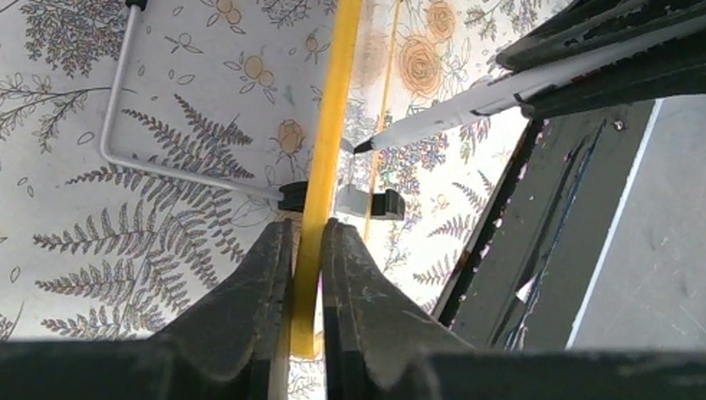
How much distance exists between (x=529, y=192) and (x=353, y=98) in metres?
0.35

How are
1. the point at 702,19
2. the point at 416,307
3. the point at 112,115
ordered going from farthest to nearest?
the point at 112,115 > the point at 702,19 > the point at 416,307

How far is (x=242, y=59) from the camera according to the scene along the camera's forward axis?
334 millimetres

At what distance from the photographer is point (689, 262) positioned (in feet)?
2.09

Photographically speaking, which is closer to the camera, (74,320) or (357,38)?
(357,38)

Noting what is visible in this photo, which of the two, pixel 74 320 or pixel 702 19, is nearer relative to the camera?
pixel 702 19

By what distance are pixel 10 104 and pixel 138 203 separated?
7.3 centimetres

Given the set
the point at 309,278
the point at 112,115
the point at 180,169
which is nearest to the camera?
the point at 309,278

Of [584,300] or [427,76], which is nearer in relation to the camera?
[427,76]

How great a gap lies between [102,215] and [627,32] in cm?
23.3

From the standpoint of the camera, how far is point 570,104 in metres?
0.18

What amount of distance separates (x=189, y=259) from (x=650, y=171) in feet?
1.52

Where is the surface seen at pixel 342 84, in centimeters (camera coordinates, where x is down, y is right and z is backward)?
(-2.7, -0.3, -14.5)

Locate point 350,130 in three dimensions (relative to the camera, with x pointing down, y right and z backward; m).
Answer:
(-0.018, -0.001, -0.161)

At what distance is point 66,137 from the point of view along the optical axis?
0.28 meters

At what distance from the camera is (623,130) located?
1.867 ft

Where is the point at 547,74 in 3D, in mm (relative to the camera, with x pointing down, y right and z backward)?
(-36, 55, -178)

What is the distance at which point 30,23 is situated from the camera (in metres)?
0.27

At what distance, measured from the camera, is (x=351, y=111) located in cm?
15.9

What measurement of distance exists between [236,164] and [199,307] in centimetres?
24.4

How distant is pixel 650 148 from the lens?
598 millimetres

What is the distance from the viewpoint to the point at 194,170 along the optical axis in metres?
0.32

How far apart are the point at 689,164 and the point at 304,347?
0.63 m
